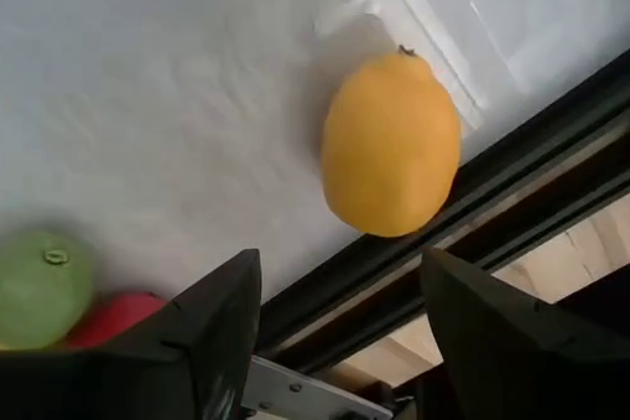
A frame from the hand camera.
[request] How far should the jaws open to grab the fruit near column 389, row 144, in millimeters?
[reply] It measures about 53 mm.
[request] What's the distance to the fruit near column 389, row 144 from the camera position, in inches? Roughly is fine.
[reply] 6 in.
